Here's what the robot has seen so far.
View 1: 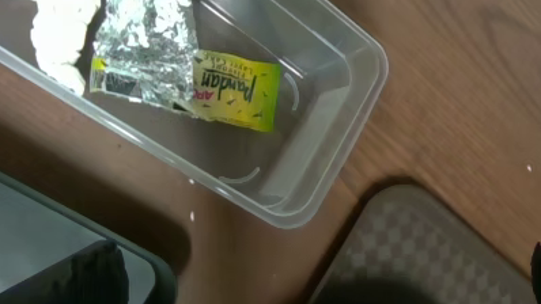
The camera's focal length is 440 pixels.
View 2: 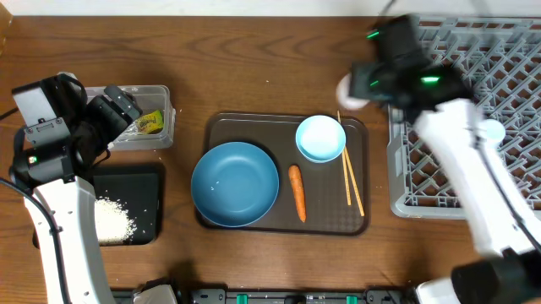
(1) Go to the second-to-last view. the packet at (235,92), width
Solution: About 0.064 m.
